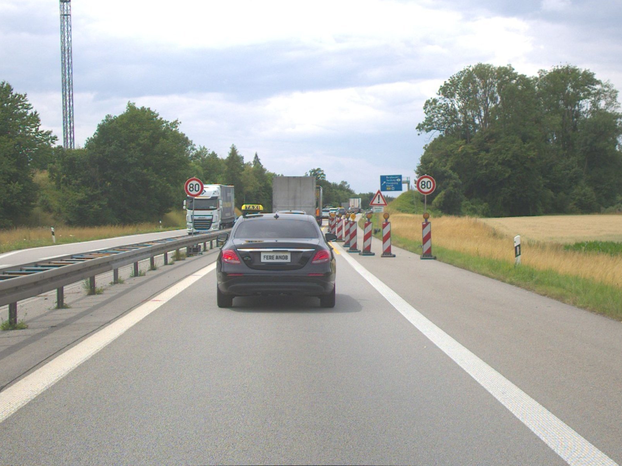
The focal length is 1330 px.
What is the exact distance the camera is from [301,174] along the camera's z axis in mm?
78069

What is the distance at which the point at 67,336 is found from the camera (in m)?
15.7

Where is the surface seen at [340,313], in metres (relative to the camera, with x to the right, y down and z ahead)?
(0.42, 1.16, 19.12)

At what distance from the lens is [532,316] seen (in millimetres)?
18737

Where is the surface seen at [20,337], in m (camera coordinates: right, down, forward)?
(-3.51, 1.25, 16.07)

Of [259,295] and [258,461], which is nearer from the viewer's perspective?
[258,461]

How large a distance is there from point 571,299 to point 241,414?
13.4m

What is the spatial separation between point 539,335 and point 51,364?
625 cm

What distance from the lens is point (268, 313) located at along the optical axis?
19.2 m

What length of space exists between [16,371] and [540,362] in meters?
5.06

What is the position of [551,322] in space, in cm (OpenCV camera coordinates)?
(322, 119, 1793)

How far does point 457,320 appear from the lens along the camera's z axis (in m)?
18.1

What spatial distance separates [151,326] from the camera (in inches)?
666

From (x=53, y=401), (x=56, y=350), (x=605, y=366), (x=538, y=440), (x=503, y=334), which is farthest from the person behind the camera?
(x=503, y=334)

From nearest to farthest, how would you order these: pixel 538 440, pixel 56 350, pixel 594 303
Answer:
1. pixel 538 440
2. pixel 56 350
3. pixel 594 303

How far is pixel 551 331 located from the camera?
651 inches

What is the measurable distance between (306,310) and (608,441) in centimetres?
1094

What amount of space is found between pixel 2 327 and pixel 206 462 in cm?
1117

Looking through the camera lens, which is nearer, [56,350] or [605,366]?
[605,366]

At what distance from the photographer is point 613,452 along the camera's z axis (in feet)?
27.2

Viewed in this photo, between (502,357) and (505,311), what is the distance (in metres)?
6.03

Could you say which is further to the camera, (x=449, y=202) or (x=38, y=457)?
(x=449, y=202)

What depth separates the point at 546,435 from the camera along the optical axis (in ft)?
29.0
